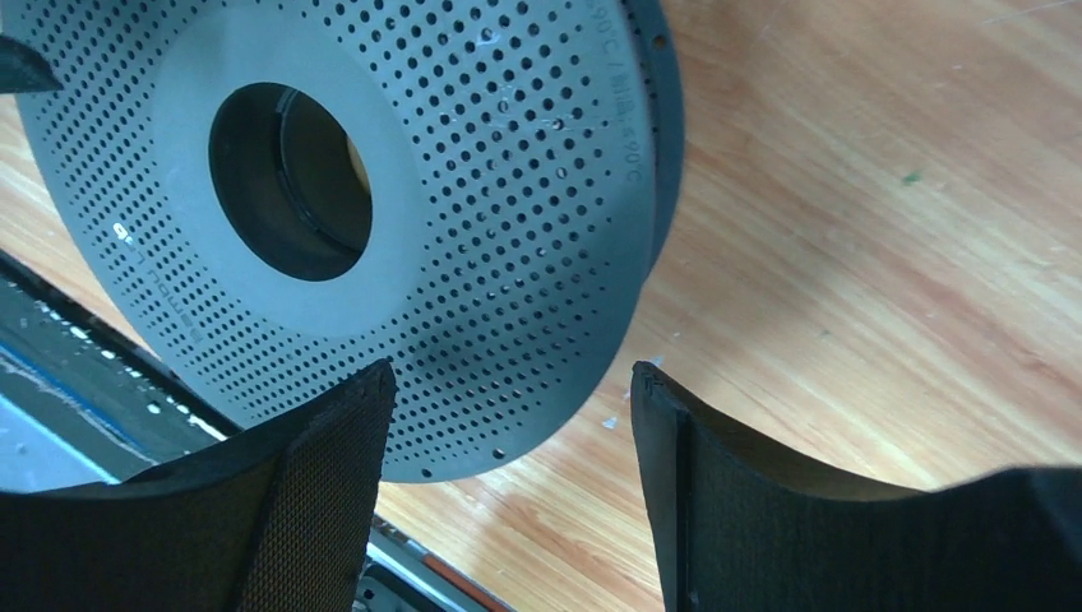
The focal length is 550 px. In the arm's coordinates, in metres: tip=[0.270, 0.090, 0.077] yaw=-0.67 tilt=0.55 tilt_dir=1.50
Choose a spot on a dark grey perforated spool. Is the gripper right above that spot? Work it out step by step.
Dark grey perforated spool: pixel (502, 101)
Spot straight below the gripper: (514, 374)
Gap right in the picture ≈ -0.001 m
Gap up in the picture ≈ 0.071 m
Picture right, in the arm's axes = (cos(yaw), sin(yaw)) = (cos(-0.67), sin(-0.67)) = (0.784, -0.621)
Picture up, in the arm's axes = (-sin(yaw), cos(yaw)) = (0.621, 0.784)
Move = gap right · picture right + gap up · picture up = -0.001 · (0.784, -0.621) + 0.071 · (0.621, 0.784) = (0.043, 0.056) m
Goal = tip + move = (0.270, 0.090) + (0.043, 0.056) = (0.313, 0.146) m
Distance to move = √(0.043² + 0.056²) = 0.071 m
Lined up (within 0.02 m)? 0.071 ≥ 0.02, so no
